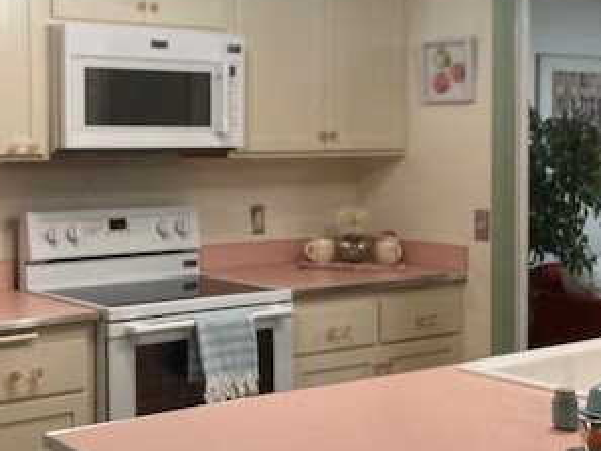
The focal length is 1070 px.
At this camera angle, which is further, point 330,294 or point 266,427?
point 330,294

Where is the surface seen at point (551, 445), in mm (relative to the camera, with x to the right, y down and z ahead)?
(423, 376, 1913)

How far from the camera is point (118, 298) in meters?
3.41

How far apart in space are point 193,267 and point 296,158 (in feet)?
2.40

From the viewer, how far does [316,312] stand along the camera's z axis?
3772 millimetres

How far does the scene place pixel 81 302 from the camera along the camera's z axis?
3.29m

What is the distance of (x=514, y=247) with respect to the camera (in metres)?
4.19

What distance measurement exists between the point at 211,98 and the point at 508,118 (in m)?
1.17

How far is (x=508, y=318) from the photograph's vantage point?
13.8 feet

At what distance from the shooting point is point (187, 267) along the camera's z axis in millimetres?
4000

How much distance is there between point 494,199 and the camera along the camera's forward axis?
420 cm

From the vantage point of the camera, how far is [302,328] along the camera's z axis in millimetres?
3726

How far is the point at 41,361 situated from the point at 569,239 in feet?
9.48

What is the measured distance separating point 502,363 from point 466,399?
13.5 inches

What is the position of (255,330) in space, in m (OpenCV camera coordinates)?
(-0.15, 0.34, 3.52)

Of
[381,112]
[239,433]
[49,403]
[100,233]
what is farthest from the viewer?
[381,112]

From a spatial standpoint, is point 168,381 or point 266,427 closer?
point 266,427

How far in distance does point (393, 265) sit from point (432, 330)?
34cm

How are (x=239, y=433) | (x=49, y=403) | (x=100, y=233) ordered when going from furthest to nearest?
(x=100, y=233), (x=49, y=403), (x=239, y=433)

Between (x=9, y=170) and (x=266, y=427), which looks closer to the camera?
(x=266, y=427)

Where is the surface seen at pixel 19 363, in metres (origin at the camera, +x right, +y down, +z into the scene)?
(-0.80, 0.40, 3.02)

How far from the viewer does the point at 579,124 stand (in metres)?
5.26

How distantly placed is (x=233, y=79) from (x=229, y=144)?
0.75 feet
